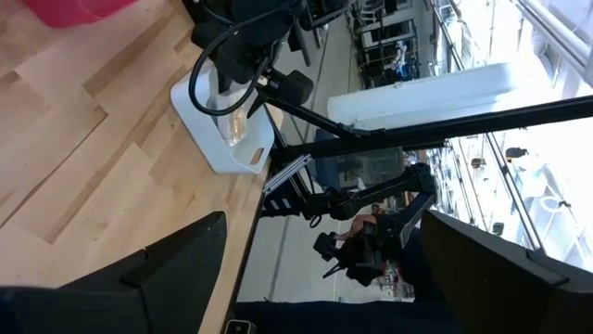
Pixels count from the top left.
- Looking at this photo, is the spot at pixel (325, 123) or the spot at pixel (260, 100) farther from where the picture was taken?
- The spot at pixel (325, 123) is further.
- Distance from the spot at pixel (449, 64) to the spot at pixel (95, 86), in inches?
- Looks like 211.5 inches.
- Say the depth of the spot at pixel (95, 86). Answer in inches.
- Approximately 14.1 inches.
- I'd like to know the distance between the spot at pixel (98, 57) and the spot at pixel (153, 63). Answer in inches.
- I get 3.5 inches.
